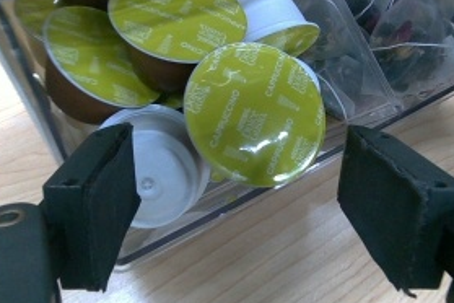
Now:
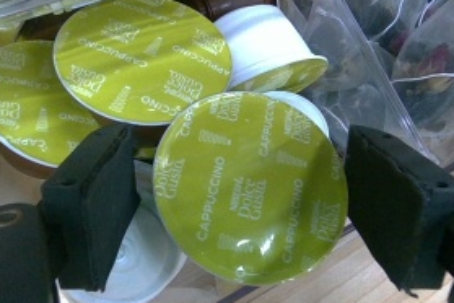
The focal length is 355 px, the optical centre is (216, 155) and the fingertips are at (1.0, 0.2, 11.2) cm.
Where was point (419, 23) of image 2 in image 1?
[389, 6]
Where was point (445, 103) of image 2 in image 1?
[408, 68]
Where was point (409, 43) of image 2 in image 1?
[381, 21]
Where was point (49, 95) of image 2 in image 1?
[99, 47]
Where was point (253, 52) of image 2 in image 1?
[261, 18]
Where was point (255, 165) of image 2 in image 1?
[261, 101]
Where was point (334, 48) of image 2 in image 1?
[322, 23]
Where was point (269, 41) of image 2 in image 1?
[273, 10]
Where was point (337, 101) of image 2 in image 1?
[325, 67]
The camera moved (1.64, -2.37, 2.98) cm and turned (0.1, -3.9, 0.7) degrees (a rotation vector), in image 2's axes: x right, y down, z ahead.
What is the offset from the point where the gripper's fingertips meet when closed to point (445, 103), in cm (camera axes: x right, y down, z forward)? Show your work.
In image 1: (408, 68)
Lens distortion: small
With the camera's turn undone = (408, 68) rotated by (-0.1, 3.9, -0.7) degrees = (439, 63)
Parallax in y = 63 − 103 = -40 px
Pixels from centre = 63 − 155 = -92 px
Depth = (focal length × move down − pixels from centre × move ahead) / parallax = (355 × (-2.37) − (-92) × 2.98) / (-40) = (-841.35 − (-274.16)) / (-40) = -567.19 / (-40) = 14.2 cm
Right of the camera = (x − centre x) × depth / focal length = (445 − 216) × 14.2 / 355 = 9.2 cm
Down from the camera = (y − centre y) × depth / focal length = (103 − 155) × 14.2 / 355 = -2.1 cm
Offset = (right, down, depth) − fingertips = (9.2, -2.1, 14.2) − (1.0, 0.2, 11.2) = (8.2, -2.3, 3.0) cm
If I closed now, would that point be between the fingertips? no
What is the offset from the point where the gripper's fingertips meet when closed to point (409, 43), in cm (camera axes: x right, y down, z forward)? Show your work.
In image 1: (381, 21)
Lens distortion: small
With the camera's turn undone = (381, 21) rotated by (-0.1, 3.9, -0.7) degrees = (410, 15)
Parallax in y = 15 − 43 = -28 px
Pixels from centre = 15 − 155 = -140 px
Depth = (focal length × move down − pixels from centre × move ahead) / parallax = (355 × (-2.37) − (-140) × 2.98) / (-28) = (-841.35 − (-417.2)) / (-28) = -424.15 / (-28) = 15.1 cm
Right of the camera = (x − centre x) × depth / focal length = (409 − 216) × 15.1 / 355 = 8.2 cm
Down from the camera = (y − centre y) × depth / focal length = (43 − 155) × 15.1 / 355 = -4.8 cm
Offset = (right, down, depth) − fingertips = (8.2, -4.8, 15.1) − (1.0, 0.2, 11.2) = (7.2, -5.0, 3.9) cm
If I closed now, would that point be between the fingertips? no
